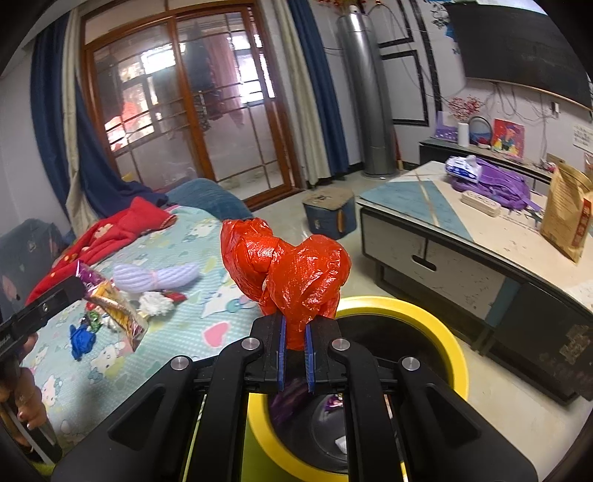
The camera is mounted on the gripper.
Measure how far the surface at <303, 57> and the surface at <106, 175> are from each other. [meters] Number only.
1.872
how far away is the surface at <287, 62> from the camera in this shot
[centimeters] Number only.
157.7
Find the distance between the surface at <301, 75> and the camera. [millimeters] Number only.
1592
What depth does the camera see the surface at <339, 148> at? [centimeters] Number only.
204.5
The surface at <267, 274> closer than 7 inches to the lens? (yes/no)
Yes.
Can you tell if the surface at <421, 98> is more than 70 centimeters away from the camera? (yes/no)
Yes.
